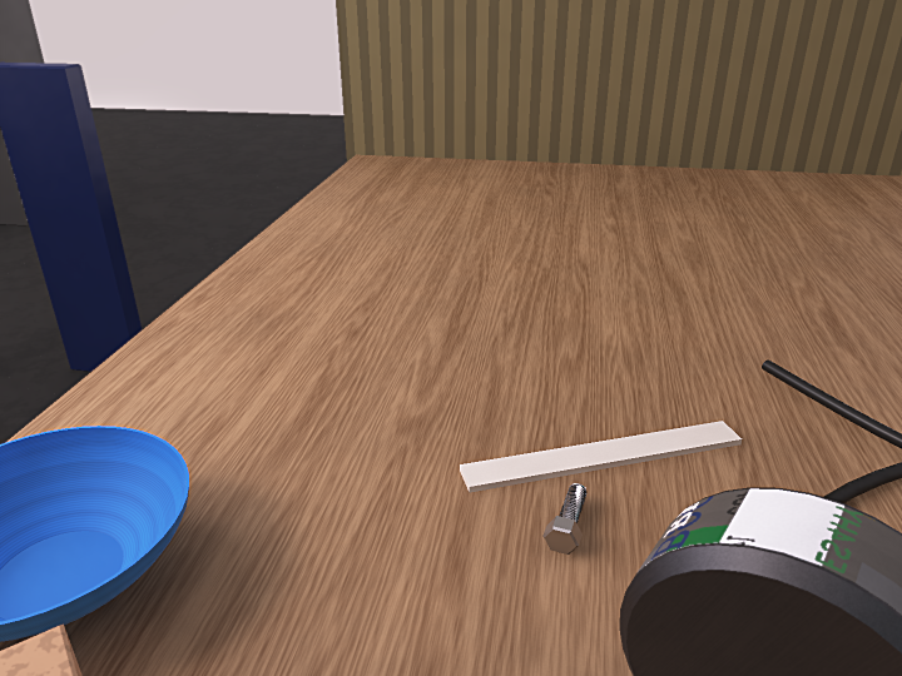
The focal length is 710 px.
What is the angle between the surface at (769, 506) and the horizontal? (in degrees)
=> 20 deg
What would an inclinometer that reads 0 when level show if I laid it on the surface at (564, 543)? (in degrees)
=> 90 deg
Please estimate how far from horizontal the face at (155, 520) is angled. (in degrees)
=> 41 deg
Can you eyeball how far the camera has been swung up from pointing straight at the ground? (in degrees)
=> 62 deg
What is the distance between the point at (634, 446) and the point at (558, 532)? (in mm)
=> 80 mm
